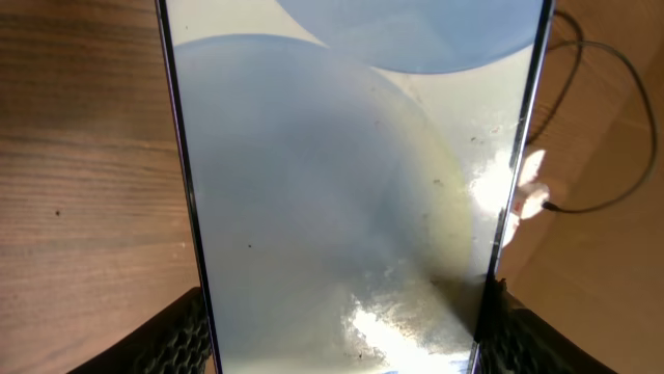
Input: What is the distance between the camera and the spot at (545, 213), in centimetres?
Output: 80.0 cm.
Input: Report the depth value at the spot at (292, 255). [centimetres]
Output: 8.4 cm.
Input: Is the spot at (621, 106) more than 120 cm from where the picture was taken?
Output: No.
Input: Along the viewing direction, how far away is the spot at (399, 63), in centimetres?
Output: 6.8 cm.
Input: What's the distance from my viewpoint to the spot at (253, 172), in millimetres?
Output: 76 mm.
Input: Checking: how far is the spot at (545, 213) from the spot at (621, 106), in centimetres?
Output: 29.2 cm.
